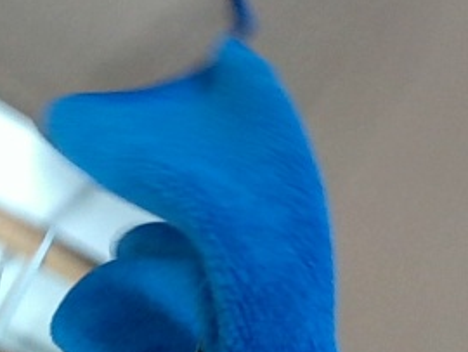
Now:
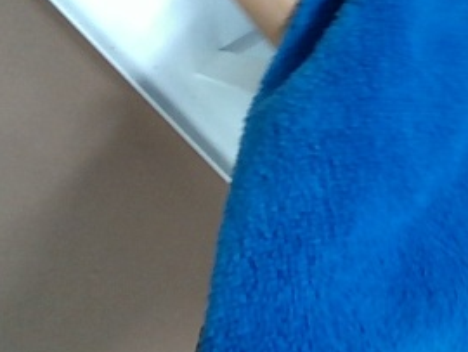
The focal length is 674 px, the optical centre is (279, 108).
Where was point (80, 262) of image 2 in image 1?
out of view
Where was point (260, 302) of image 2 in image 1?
moved
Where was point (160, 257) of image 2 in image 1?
out of view
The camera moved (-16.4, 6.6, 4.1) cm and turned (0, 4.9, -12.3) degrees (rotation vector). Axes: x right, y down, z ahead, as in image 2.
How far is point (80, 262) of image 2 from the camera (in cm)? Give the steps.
In image 1: out of view, so can't triangulate
Estimated depth ≈ 29.2 cm
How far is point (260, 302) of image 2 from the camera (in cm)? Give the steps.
In image 1: it moved, so can't triangulate
Estimated depth ≈ 12.9 cm
